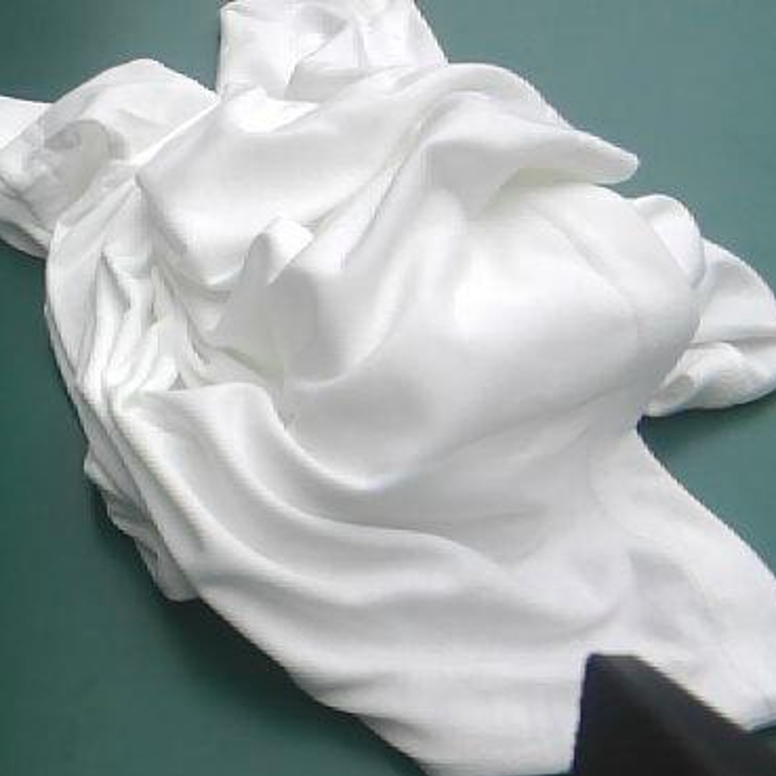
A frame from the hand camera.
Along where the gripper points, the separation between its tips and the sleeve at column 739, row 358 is 216 millimetres.
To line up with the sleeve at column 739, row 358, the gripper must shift right.
